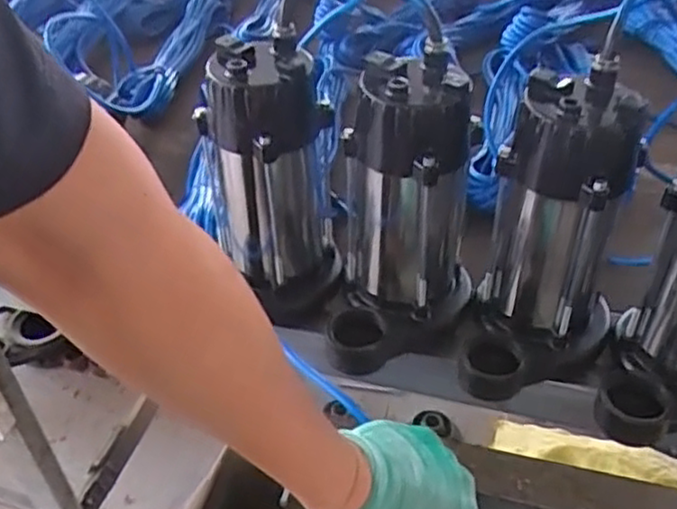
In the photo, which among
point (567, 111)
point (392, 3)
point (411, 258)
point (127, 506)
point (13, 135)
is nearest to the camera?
point (13, 135)

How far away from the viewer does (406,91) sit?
50.3 centimetres

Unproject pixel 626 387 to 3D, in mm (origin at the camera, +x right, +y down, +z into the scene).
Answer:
(230, 106, 563)

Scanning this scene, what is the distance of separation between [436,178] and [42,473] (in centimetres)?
78.8

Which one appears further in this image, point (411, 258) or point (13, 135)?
point (411, 258)

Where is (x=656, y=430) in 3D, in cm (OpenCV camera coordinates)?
(24.4, 13.5, 54.1)

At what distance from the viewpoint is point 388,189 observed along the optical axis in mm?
560

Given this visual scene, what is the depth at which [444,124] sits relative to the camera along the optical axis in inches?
20.21

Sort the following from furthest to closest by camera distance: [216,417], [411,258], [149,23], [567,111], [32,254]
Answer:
[149,23] > [411,258] > [567,111] > [216,417] > [32,254]

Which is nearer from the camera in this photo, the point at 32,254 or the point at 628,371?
the point at 32,254

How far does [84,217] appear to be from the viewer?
0.29 meters

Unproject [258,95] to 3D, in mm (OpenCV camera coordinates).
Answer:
(-60, -120, 539)

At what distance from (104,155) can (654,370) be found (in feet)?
1.53

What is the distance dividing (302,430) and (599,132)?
282mm

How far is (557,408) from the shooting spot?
62.6cm

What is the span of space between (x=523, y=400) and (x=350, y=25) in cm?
66.7

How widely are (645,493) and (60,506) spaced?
2.917ft

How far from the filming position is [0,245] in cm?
29.3

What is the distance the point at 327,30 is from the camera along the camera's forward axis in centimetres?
103.2

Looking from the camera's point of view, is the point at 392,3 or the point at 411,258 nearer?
the point at 411,258

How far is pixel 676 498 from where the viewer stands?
52.0 centimetres

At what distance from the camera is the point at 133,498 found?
54.03 inches

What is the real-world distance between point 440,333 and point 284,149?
0.693 ft
